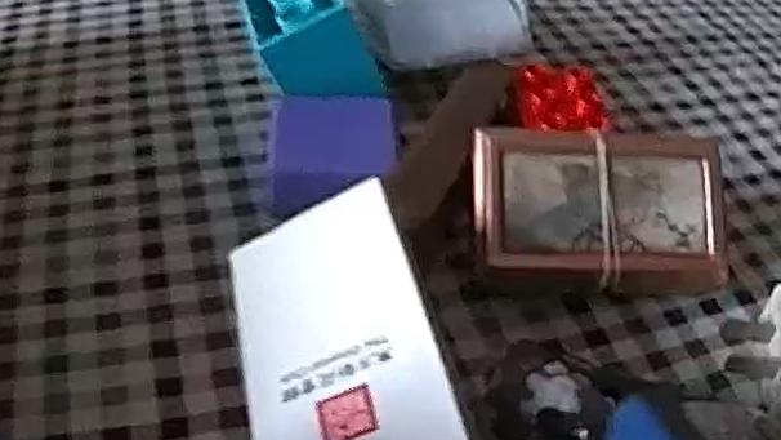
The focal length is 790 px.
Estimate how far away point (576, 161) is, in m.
0.20
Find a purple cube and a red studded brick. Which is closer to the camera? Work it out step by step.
Purple cube: at (329, 147), depth ≈ 22.6 cm
Red studded brick: at (558, 98), depth ≈ 24.9 cm
Comparison: 22.6 < 24.9
Answer: purple cube
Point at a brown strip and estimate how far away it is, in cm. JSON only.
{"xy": [450, 137], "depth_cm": 22.1}
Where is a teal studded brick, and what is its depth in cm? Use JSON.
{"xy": [311, 18], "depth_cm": 24.5}
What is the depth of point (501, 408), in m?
0.15
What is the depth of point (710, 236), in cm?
19.3
